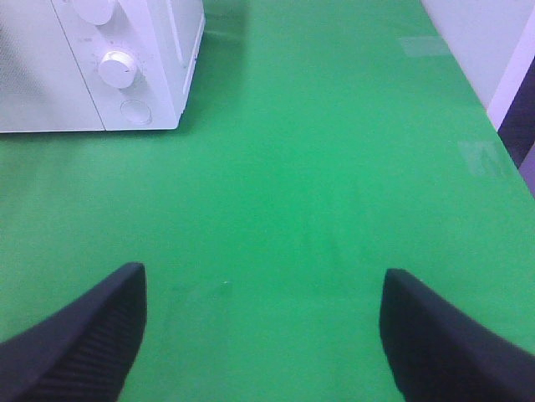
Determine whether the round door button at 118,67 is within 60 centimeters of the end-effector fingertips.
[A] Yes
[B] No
A
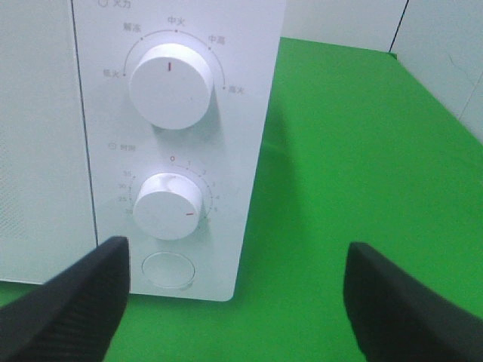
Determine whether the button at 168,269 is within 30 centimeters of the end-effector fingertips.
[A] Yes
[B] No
A
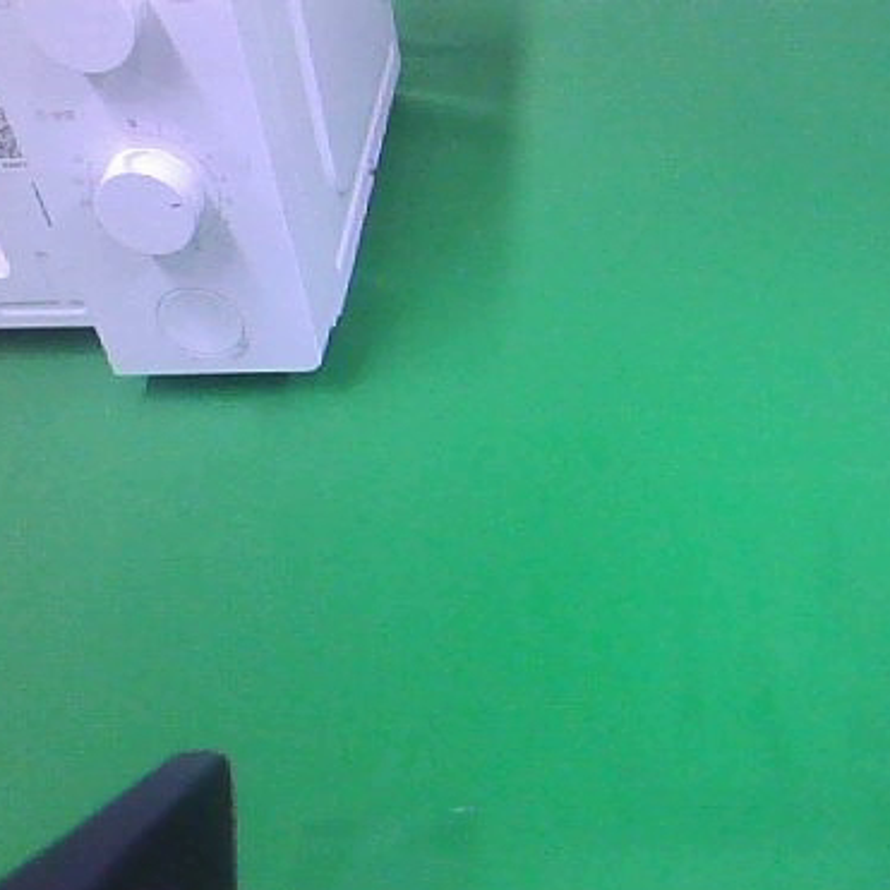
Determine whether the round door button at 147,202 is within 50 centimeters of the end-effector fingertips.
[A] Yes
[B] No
A
